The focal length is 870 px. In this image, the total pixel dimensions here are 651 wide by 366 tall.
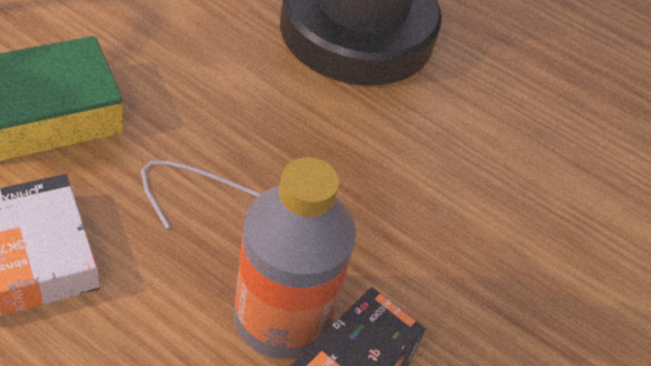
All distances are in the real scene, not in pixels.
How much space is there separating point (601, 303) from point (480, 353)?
0.101m

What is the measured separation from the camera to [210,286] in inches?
22.11

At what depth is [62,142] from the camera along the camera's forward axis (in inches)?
24.12

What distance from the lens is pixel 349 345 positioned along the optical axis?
0.492m

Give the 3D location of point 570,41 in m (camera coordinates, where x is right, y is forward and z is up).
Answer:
(0.216, 0.777, 0.125)

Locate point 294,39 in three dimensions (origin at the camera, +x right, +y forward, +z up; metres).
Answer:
(-0.025, 0.698, 0.115)

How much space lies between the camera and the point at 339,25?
2.270ft

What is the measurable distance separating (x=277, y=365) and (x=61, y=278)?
0.467 ft

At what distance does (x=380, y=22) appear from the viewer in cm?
68.6

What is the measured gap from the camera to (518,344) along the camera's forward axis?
567mm

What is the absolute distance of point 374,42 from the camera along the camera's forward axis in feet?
2.248

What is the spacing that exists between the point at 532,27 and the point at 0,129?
46.2 centimetres

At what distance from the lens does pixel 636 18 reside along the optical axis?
0.812 metres

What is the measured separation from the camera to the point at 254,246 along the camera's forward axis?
468mm

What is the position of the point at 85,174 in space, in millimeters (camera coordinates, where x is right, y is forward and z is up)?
(-168, 605, 6)

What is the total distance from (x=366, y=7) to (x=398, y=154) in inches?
4.60

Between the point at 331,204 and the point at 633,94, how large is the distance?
1.297 ft
